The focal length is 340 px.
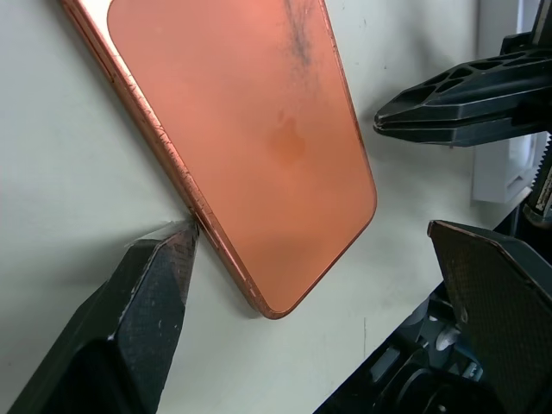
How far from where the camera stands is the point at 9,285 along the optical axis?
0.256 ft

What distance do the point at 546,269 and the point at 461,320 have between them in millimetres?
25

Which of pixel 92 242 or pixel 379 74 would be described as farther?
pixel 379 74

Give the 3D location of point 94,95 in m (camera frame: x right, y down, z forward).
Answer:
(-0.043, -0.027, 0.080)

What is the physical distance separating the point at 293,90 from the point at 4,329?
0.100 metres

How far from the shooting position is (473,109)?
12.9cm

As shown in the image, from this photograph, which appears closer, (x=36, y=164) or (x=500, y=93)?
(x=36, y=164)

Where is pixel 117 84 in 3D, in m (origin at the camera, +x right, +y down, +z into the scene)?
(-0.037, -0.029, 0.078)

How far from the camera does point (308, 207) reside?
0.120 meters

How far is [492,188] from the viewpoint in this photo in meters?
0.235

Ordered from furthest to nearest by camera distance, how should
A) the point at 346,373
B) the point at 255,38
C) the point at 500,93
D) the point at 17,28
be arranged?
the point at 346,373
the point at 500,93
the point at 255,38
the point at 17,28

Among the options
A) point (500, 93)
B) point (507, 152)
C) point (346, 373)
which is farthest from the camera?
point (507, 152)

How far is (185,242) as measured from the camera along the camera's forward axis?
3.26 inches

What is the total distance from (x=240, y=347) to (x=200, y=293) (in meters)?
0.028

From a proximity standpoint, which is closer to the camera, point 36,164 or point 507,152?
point 36,164

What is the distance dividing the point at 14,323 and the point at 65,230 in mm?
25

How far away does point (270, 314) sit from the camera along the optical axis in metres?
0.115

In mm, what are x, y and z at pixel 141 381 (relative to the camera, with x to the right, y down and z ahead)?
(-25, 33, 63)

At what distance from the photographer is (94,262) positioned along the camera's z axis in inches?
3.47

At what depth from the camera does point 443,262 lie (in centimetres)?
9.5

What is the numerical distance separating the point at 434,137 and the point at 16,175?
13.4cm

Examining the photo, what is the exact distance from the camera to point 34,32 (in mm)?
71

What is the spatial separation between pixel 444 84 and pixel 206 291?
119 mm
